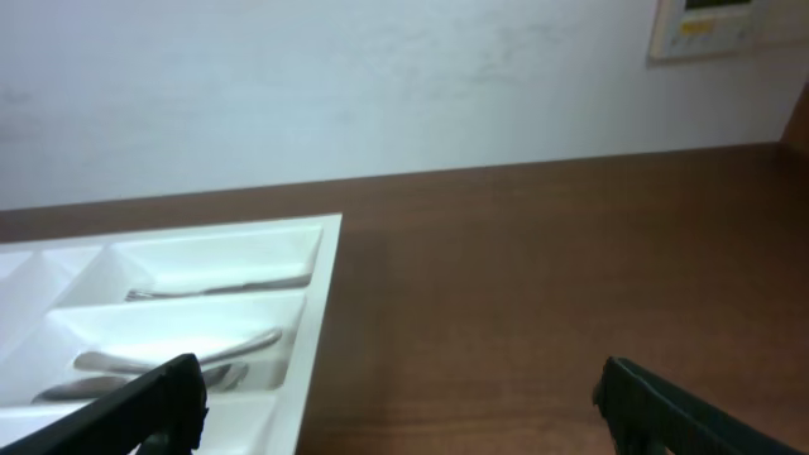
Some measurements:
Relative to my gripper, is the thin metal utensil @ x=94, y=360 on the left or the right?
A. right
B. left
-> B
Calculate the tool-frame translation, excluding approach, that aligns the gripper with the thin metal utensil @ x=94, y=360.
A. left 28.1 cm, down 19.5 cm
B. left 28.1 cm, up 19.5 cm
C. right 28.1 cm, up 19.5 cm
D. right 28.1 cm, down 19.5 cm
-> A
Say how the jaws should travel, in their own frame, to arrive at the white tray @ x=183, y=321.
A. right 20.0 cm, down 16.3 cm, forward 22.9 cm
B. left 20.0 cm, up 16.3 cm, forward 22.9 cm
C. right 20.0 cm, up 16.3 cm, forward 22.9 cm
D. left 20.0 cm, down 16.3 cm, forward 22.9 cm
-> D
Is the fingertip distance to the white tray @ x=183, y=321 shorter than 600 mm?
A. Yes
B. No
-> A
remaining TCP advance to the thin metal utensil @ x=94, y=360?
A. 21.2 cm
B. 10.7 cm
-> A
